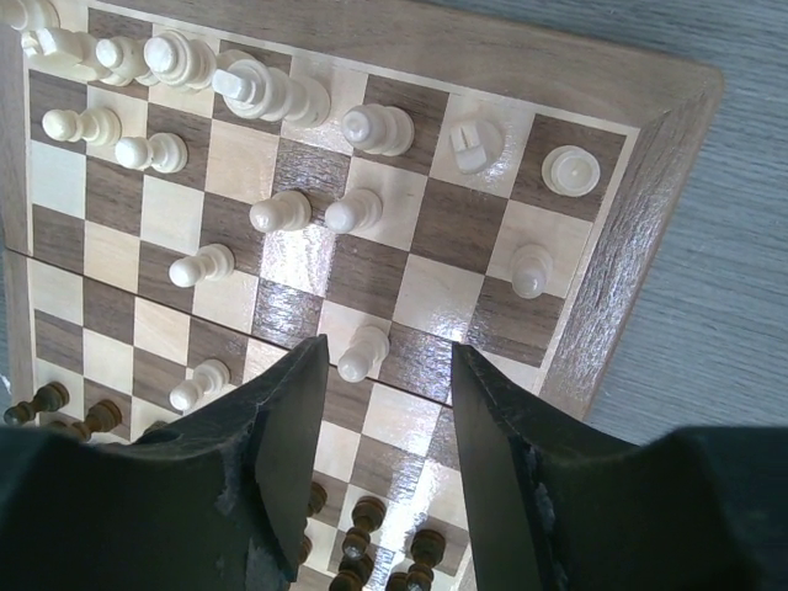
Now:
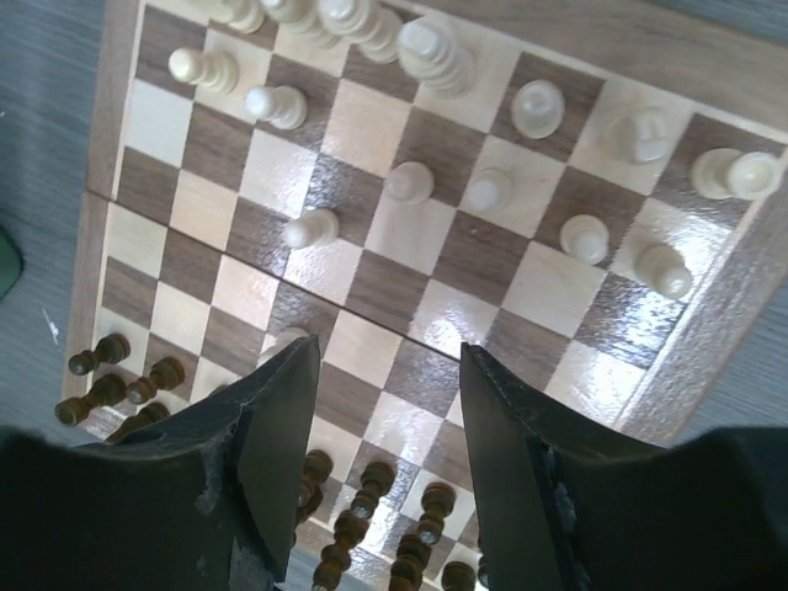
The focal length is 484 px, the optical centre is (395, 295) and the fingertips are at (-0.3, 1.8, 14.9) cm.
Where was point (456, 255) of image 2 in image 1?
[343, 275]
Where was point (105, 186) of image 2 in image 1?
[21, 243]
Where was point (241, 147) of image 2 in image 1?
[135, 193]
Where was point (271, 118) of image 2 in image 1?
[149, 164]
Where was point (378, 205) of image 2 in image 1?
[266, 234]
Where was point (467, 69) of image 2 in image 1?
[317, 97]
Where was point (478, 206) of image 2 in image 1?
[335, 225]
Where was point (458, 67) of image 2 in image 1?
[291, 99]
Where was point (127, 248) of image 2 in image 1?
[50, 299]
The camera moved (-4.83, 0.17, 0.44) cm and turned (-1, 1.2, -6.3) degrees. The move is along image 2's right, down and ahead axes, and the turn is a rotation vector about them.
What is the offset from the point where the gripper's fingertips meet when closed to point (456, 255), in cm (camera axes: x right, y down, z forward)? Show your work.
Same point in image 1: (343, 275)
Lens distortion: small
Corrected for the turn = (343, 275) rotated by (1, -1.2, 6.3) degrees = (336, 260)
Shift in x = 336 - 456 = -120 px
Pixels from centre = 336 - 395 = -59 px
Depth = (focal length * move right - pixels from centre * move ahead) / shift = (484 * (-4.83) - (-59) * 0.44) / (-120) = (-2337.72 - (-25.96)) / (-120) = -2311.76 / (-120) = 19.3 cm
Right of the camera = (x - centre x) * depth / focal length = (456 - 395) * 19.3 / 484 = 2.4 cm
Down from the camera = (y - centre y) * depth / focal length = (255 - 295) * 19.3 / 484 = -1.6 cm
From the fingertips = (right, down, depth) - fingertips = (2.4, -1.6, 19.3) - (-0.3, 1.8, 14.9) = (2.7, -3.4, 4.4) cm
Would the fingertips close on that exact spot? no
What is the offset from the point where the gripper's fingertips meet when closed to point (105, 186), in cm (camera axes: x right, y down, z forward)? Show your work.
Same point in image 1: (21, 243)
Lens distortion: small
Corrected for the turn = (21, 243) rotated by (1, -1.2, 6.3) degrees = (12, 191)
Shift in x = 12 - 105 = -93 px
Pixels from centre = 12 - 395 = -383 px
Depth = (focal length * move right - pixels from centre * move ahead) / shift = (484 * (-4.83) - (-383) * 0.44) / (-93) = (-2337.72 - (-168.52)) / (-93) = -2169.2 / (-93) = 23.3 cm
Right of the camera: about -14.2 cm
Down from the camera: about -5.3 cm
From the fingertips = (right, down, depth) - fingertips = (-14.2, -5.3, 23.3) - (-0.3, 1.8, 14.9) = (-13.9, -7.1, 8.4) cm
Would the fingertips close on that exact spot? no
